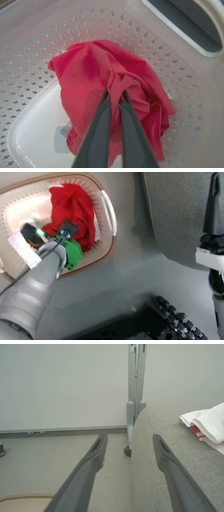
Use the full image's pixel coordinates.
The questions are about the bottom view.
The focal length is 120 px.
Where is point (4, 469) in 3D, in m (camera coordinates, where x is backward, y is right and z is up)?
(-0.622, -0.549, -0.214)

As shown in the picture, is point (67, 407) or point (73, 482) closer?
point (73, 482)

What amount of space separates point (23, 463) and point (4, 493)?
0.517 ft

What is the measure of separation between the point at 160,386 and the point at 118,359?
0.815 feet

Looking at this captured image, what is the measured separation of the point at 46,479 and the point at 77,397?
1.383 feet

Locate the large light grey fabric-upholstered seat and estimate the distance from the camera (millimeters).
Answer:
(203, 468), 147 millimeters

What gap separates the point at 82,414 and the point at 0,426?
1.719 feet

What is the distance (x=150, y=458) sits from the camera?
221 millimetres

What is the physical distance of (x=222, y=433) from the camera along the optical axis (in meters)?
0.150

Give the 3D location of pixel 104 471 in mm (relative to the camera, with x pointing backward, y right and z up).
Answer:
(-550, -36, -207)

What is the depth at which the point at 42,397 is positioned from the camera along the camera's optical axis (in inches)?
24.99

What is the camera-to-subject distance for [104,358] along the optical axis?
1.694 ft

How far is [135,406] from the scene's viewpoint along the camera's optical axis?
0.640 m

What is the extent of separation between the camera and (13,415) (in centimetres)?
70.5

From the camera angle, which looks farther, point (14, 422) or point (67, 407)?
point (14, 422)

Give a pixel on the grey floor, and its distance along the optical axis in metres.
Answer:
(34, 465), 0.625 metres

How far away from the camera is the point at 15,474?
1.948ft

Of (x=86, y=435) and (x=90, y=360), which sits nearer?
(x=90, y=360)

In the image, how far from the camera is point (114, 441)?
71.0 cm
